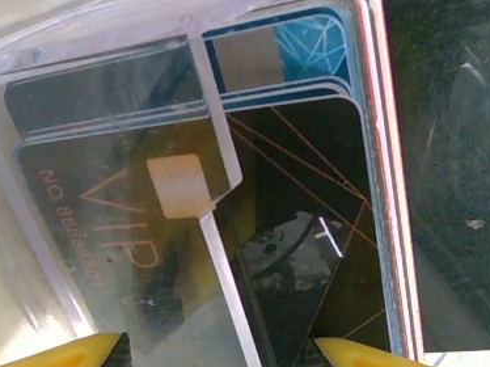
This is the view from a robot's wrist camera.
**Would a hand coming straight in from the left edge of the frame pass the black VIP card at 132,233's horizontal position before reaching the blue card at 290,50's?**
yes

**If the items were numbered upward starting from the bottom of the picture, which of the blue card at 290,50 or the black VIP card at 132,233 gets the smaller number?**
the black VIP card

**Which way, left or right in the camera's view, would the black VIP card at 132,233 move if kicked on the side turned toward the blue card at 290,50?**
left

